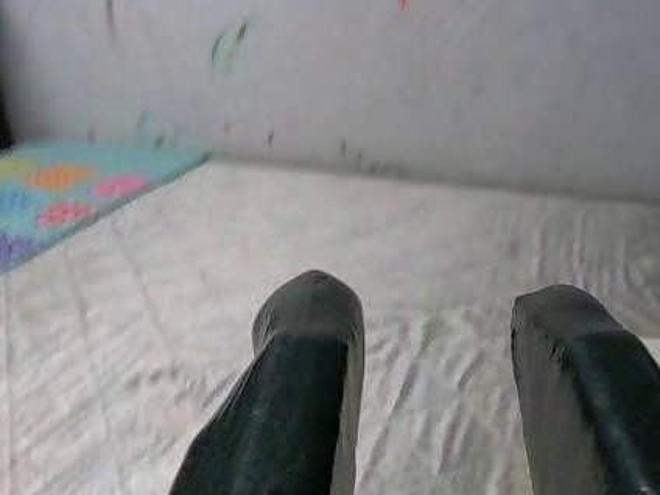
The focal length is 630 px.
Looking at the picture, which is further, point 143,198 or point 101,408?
point 143,198

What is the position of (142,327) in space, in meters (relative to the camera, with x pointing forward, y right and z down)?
(0.917, -0.261, 0.113)

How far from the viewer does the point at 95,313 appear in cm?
96.2

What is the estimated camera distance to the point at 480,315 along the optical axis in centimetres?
89.9

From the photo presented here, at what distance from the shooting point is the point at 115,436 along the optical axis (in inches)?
28.04

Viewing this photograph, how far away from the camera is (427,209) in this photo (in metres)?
1.261

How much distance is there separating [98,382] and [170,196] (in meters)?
0.647

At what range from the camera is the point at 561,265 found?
1.020 meters

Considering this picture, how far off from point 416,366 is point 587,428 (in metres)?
0.754

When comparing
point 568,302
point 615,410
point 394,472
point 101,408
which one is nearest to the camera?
point 615,410

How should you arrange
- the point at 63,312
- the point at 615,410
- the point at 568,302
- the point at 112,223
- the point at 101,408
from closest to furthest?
the point at 615,410 → the point at 568,302 → the point at 101,408 → the point at 63,312 → the point at 112,223

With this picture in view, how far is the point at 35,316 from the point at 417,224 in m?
0.653

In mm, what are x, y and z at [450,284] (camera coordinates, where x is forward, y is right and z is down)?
(987, 191, 57)

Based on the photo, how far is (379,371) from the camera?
79.6cm

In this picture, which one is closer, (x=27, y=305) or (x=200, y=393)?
(x=200, y=393)

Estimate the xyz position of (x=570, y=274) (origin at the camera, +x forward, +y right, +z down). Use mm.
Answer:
(991, 387, 43)

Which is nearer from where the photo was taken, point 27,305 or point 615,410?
point 615,410

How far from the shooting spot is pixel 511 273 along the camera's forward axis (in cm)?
100.7

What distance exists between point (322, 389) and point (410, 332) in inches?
32.29

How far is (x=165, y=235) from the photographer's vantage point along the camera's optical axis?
3.950 feet

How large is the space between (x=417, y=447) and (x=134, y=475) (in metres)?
0.295

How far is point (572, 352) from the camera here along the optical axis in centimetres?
7.3

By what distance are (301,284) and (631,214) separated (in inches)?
48.57
